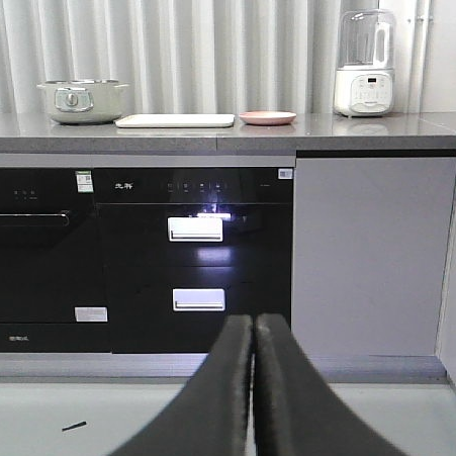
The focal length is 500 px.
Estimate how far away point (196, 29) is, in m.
1.934
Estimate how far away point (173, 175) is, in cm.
145.5
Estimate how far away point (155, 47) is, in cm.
197.0
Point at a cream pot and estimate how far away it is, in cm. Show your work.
Position in the image: (75, 101)
Endpoints: (82, 80), (82, 122)
Size in pixels = 122 - 80 = 42 px
Real size ≈ 13.3 cm
Distance from the camera = focal length * real size / size in pixels = 500 * 13.3 / 42 = 158.3 cm
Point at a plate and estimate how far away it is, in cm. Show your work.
Position in the image: (268, 118)
Endpoints: (240, 118), (294, 118)
Size in pixels = 294 - 240 = 54 px
Real size ≈ 18.0 cm
Distance from the camera = focal length * real size / size in pixels = 500 * 18.0 / 54 = 166.7 cm
